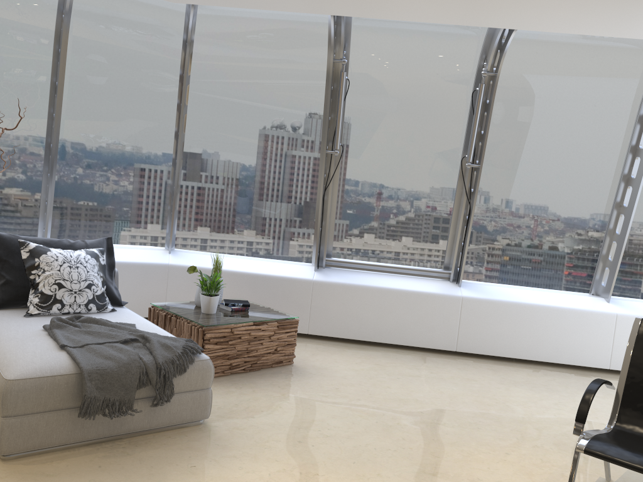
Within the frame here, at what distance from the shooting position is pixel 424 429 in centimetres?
370

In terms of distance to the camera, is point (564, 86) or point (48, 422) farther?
point (564, 86)

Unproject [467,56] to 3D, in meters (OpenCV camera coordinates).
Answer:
(1.40, -1.77, 5.34)

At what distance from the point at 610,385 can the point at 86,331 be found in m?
3.04

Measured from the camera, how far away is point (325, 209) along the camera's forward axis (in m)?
6.04

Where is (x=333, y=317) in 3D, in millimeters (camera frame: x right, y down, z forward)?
(121, 795, 5800)

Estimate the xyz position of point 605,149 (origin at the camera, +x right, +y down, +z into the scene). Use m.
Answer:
(2.84, -0.92, 5.58)

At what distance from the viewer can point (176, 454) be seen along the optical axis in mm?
3000

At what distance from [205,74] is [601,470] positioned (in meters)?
4.84

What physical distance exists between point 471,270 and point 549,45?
7.86 ft

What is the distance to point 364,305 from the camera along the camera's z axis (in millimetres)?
5772

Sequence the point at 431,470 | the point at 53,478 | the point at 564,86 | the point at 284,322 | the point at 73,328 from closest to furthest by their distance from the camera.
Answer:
the point at 53,478 < the point at 431,470 < the point at 73,328 < the point at 284,322 < the point at 564,86

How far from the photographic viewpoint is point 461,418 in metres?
3.97

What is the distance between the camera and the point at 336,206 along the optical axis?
238 inches

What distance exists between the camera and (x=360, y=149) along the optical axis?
582 cm

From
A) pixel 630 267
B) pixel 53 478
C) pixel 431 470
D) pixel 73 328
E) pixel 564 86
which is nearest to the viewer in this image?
pixel 53 478

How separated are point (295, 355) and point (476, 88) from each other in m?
3.01

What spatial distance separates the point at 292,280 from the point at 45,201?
263 centimetres

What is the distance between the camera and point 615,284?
6047 millimetres

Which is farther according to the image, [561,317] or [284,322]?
[561,317]

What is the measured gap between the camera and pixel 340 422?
3685mm

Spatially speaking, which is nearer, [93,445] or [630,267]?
[93,445]

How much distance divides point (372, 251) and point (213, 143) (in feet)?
6.87
